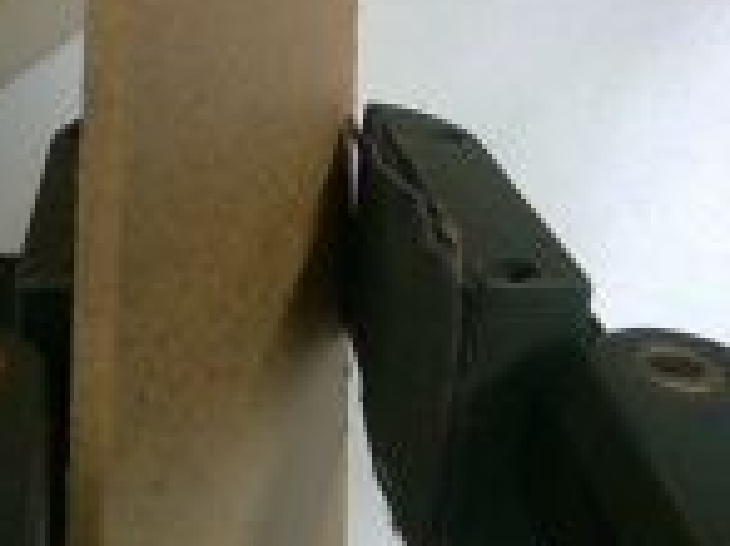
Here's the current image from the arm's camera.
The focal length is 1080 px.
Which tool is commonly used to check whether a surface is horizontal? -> A spirit level.
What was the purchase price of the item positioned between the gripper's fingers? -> The purchase price cannot be determined from the photo.
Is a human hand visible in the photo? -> No, none is visible.
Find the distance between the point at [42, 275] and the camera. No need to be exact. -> 3 inches
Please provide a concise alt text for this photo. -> A flat brown board stands between the dark fingers of a gripper against a pale background.
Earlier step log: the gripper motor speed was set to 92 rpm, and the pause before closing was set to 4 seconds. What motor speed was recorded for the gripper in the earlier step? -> The recorded gripper motor speed was 92 rpm.
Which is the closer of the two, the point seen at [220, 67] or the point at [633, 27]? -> the point seen at [220, 67]
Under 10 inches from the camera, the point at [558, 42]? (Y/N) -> Y
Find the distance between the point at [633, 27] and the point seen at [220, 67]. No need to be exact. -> 5 inches
